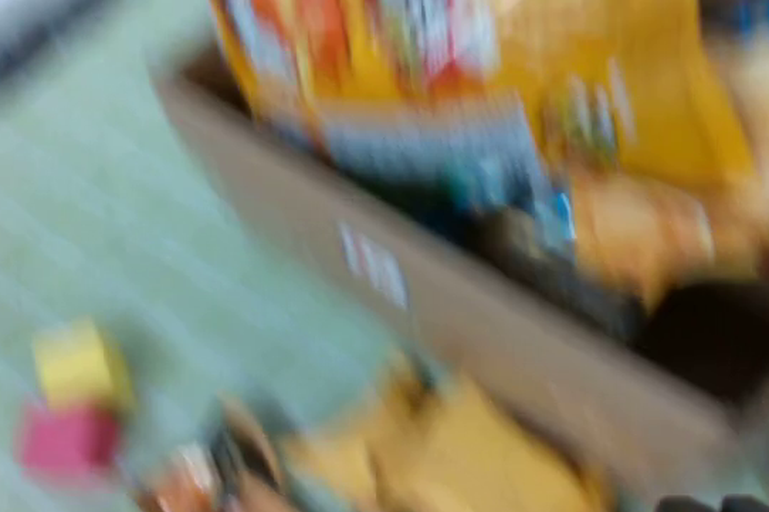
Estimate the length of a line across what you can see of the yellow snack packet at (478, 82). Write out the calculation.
Real span ~ 20.5 cm
Edges: (239, 82), (720, 82)
Apparent span = 720 - 239 = 481 px
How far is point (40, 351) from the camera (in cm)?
45.2
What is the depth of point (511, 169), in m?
0.342
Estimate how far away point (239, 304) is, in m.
0.487
